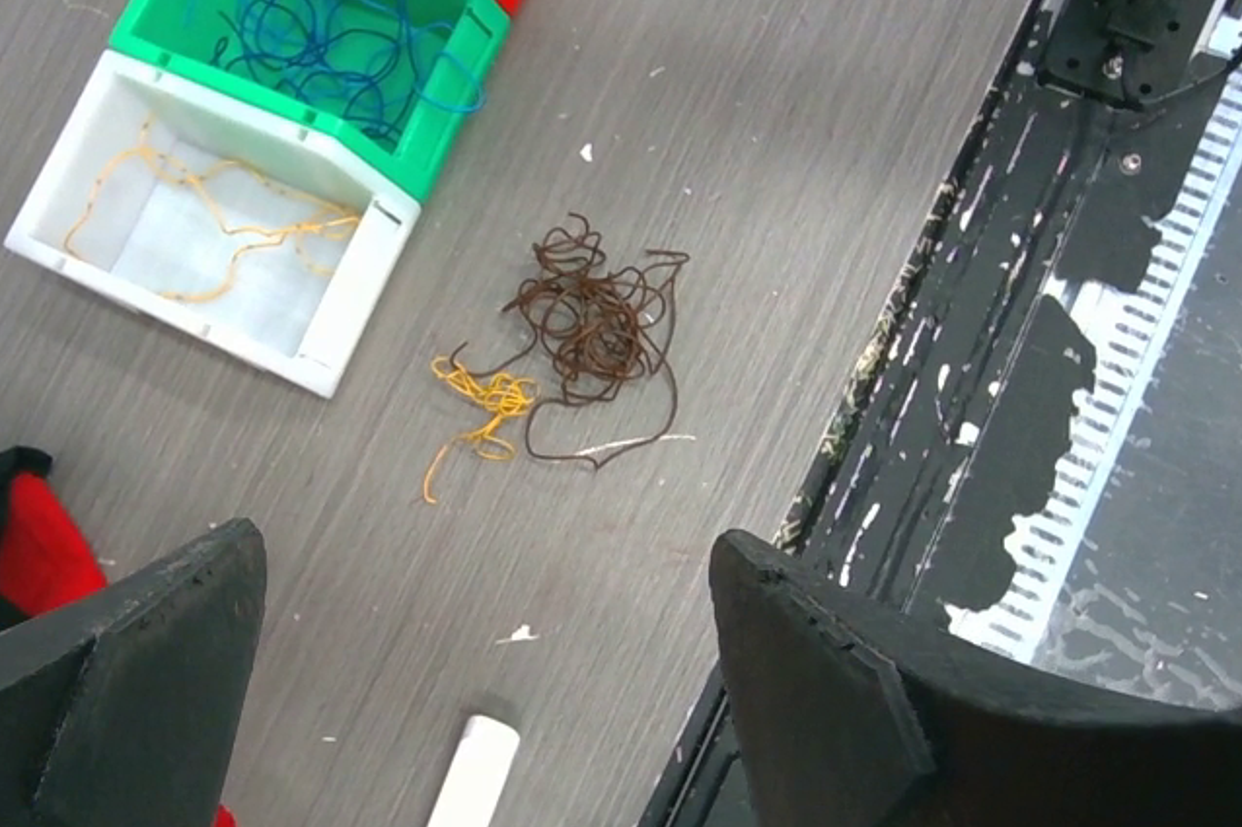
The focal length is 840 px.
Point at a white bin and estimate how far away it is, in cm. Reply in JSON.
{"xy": [150, 242], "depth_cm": 51.1}
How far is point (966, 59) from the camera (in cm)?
48.0
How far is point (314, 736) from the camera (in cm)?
46.6
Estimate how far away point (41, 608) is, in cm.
47.7
